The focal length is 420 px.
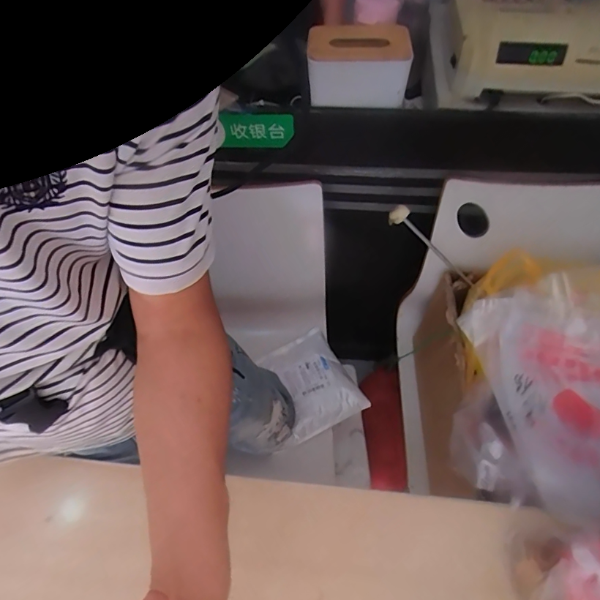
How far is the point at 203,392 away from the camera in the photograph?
34.9 cm

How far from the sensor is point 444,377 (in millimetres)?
757

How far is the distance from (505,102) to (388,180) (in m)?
0.21

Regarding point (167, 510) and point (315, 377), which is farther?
point (315, 377)

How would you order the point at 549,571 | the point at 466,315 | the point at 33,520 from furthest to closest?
1. the point at 466,315
2. the point at 33,520
3. the point at 549,571

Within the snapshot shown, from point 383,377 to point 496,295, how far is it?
26.37 inches

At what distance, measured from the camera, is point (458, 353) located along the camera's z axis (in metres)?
0.73

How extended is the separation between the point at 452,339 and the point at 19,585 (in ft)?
2.31

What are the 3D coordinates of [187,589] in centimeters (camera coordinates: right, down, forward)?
(-8.0, 20.5, 29.9)

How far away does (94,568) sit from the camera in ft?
1.62

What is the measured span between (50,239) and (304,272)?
0.64 m

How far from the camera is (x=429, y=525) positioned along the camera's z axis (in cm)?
50.5

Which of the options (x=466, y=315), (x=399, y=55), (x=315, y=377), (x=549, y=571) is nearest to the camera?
(x=549, y=571)

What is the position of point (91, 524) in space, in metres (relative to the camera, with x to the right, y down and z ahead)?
(-0.258, 0.277, 0.522)

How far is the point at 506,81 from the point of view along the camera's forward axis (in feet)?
2.07

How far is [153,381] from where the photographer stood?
35.5 cm

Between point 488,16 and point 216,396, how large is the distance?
0.64 meters

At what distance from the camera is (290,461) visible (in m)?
0.86

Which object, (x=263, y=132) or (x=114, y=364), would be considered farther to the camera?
(x=263, y=132)

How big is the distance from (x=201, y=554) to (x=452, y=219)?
696mm

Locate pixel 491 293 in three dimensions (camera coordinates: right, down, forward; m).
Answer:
(0.314, -0.011, 0.694)

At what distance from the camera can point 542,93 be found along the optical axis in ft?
2.12

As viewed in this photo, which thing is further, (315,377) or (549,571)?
(315,377)
